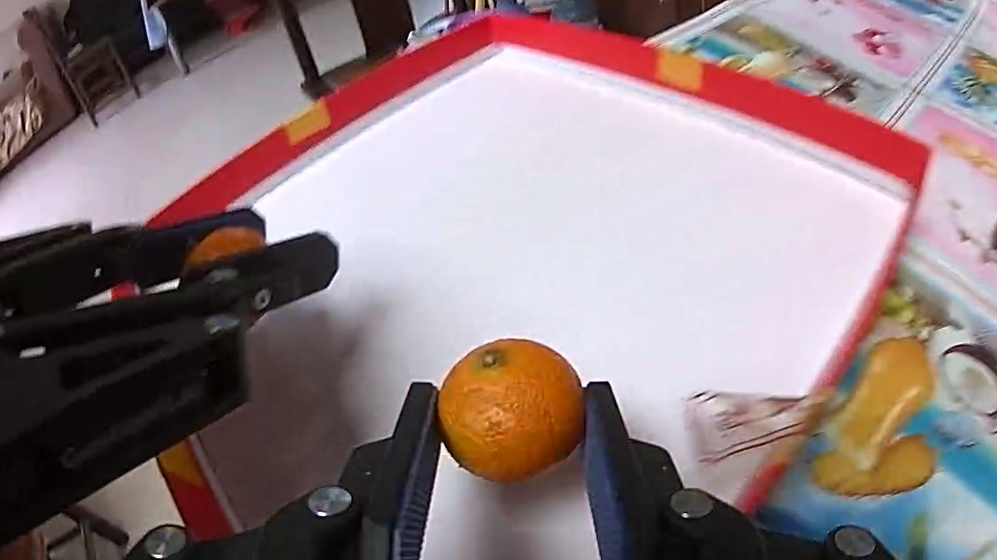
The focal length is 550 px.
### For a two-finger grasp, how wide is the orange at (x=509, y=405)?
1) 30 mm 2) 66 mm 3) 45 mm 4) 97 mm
1

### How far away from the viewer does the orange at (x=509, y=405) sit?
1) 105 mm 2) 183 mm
1

